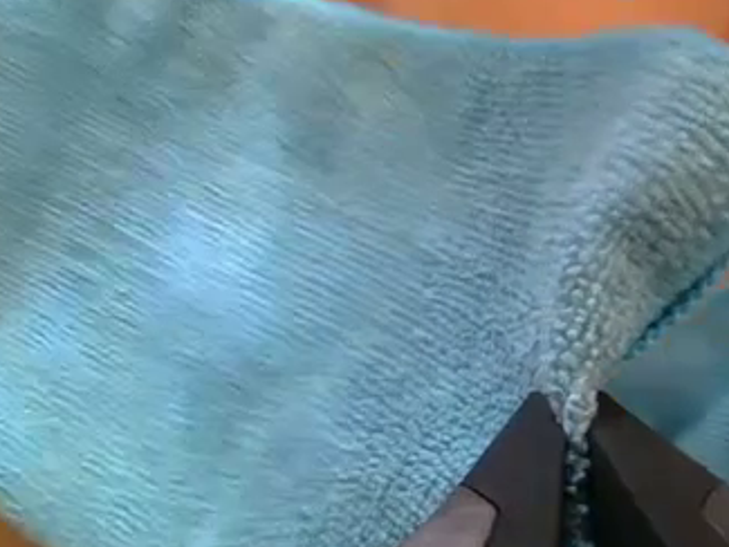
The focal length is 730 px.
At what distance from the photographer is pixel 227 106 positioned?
200 mm

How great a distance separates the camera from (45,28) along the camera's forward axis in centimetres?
20.7

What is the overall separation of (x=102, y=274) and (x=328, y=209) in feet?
0.204

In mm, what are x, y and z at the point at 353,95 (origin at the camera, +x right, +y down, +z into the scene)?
(-2, -46, 191)

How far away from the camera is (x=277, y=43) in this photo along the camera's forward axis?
19.8 centimetres

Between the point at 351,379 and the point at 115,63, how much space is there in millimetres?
104

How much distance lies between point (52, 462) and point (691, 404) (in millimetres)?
165

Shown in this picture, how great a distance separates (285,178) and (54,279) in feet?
0.217

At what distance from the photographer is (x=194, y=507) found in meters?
0.191

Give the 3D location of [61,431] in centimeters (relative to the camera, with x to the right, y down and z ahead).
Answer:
(-7.5, 4.1, 20.0)

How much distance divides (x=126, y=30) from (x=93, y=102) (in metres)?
0.021

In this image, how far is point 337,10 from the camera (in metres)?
0.194

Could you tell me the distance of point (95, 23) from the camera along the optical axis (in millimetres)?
205

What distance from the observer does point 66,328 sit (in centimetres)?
20.4

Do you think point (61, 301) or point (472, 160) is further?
point (61, 301)

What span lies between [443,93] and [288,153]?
4.3cm

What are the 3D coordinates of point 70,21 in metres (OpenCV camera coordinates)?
(-0.074, -0.065, 0.206)

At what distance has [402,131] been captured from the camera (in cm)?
18.5

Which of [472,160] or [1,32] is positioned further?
[1,32]

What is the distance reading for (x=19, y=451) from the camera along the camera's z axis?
201 mm
